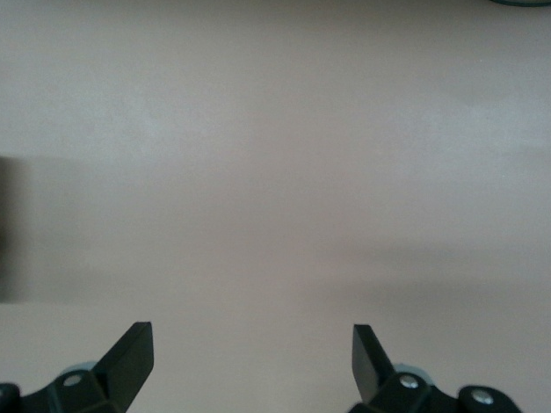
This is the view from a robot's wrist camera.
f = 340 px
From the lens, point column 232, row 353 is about 23.3 inches away.
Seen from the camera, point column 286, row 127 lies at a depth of 21.8 inches.
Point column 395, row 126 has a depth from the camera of 21.8 inches.
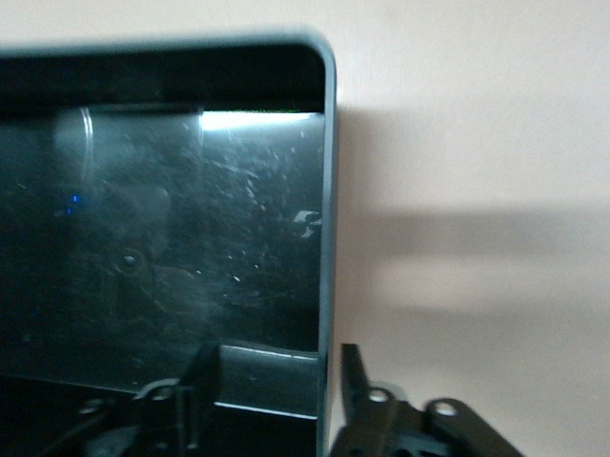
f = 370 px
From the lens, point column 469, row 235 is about 8.8 inches away.
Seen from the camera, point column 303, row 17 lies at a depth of 8.7 inches.
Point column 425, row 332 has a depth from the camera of 9.5 inches.
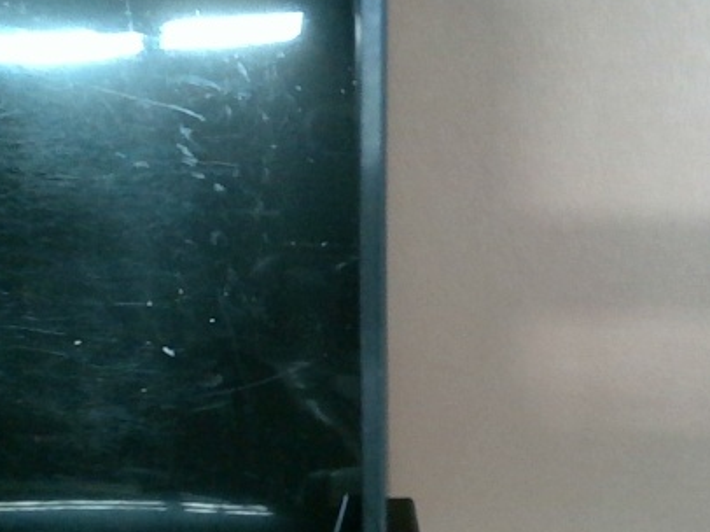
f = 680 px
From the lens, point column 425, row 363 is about 8.4 inches away.
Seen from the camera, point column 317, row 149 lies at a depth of 8.1 inches.
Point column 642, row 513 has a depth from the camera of 8.5 inches.
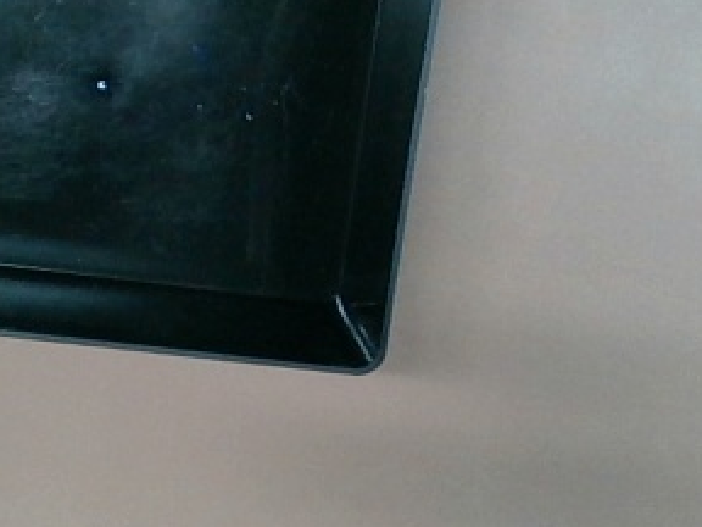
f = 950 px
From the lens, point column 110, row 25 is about 20.2 inches away.
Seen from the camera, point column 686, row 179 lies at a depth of 22.9 inches.
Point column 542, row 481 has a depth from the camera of 24.0 inches.
